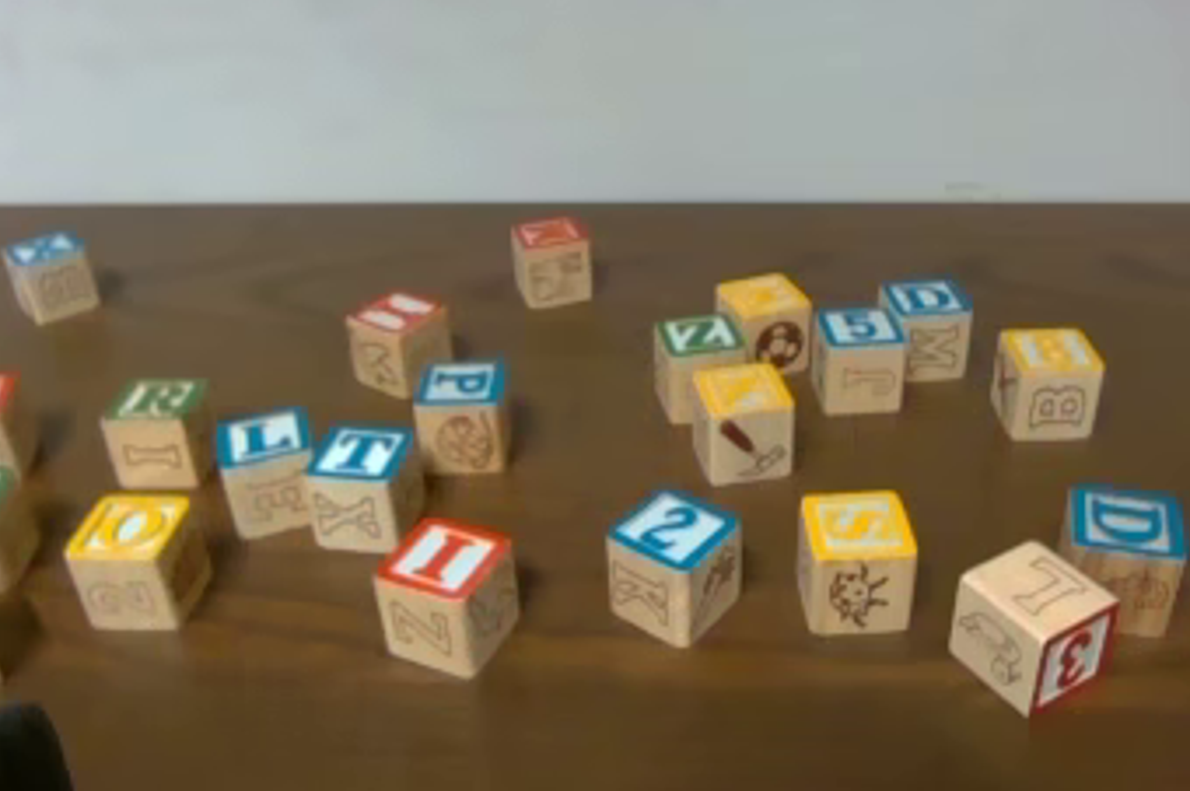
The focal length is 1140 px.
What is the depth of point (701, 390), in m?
0.396
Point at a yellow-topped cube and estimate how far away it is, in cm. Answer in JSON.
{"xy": [855, 565], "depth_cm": 32.2}
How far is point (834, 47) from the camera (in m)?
0.570
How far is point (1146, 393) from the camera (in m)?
0.439
